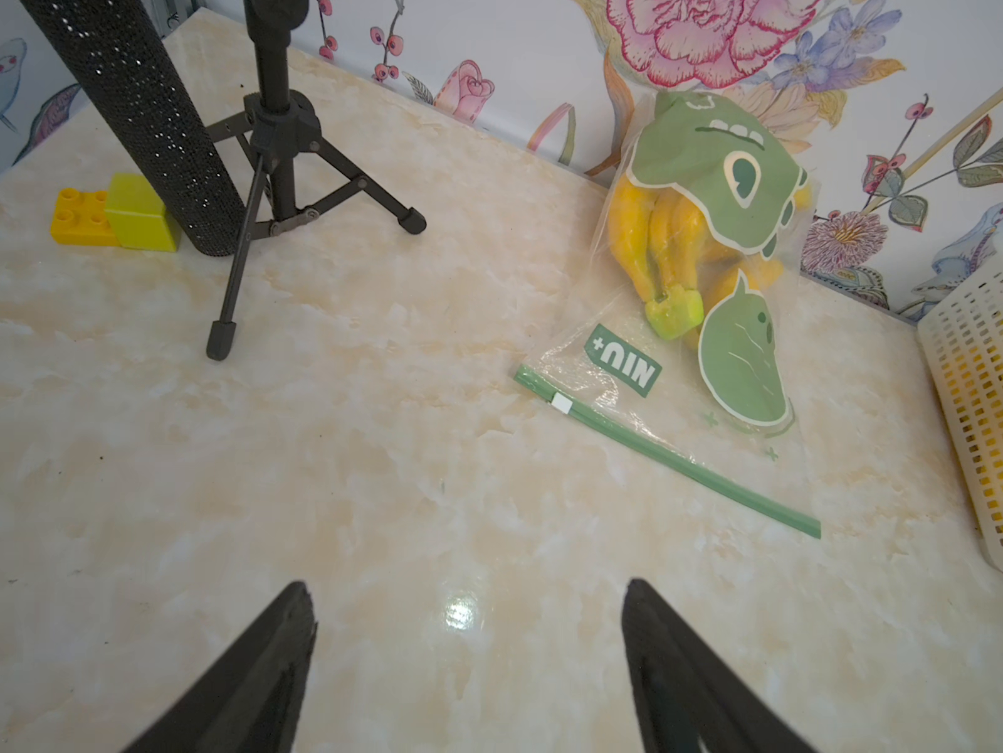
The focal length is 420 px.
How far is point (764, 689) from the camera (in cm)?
25.7
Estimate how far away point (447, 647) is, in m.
0.217
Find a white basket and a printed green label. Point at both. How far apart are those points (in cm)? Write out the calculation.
White basket: at (966, 331), depth ≈ 43.2 cm
Printed green label: at (607, 349), depth ≈ 30.2 cm
Difference in the image plane ≈ 41.3 cm
Depth difference = 43.2 - 30.2 = 13.0 cm
Distance = sqrt(difference in the image plane^2 + depth difference^2) = sqrt(41.3^2 + 13.0^2) = 43.3 cm
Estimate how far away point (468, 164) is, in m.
0.393
